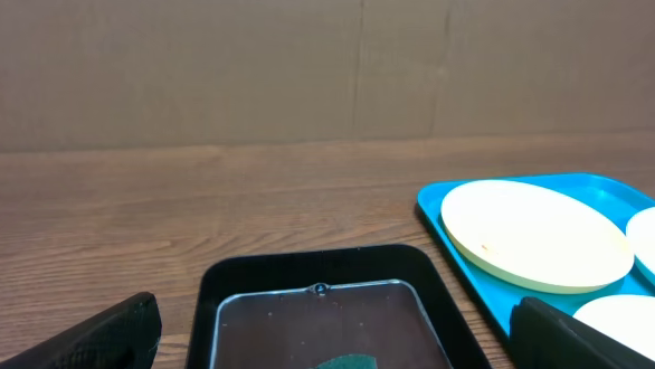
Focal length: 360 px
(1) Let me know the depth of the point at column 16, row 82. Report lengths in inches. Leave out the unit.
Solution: 20.6
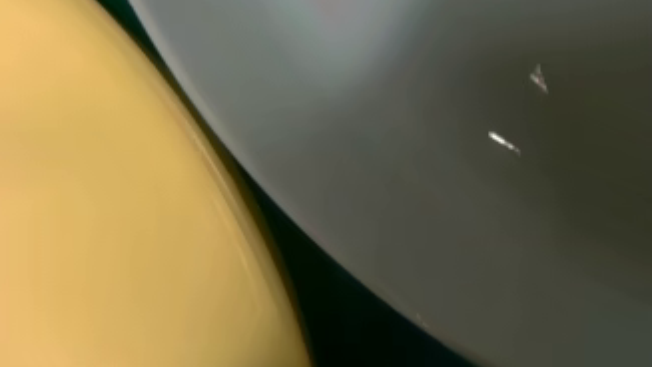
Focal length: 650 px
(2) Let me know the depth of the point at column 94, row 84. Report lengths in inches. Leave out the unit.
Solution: 3.9
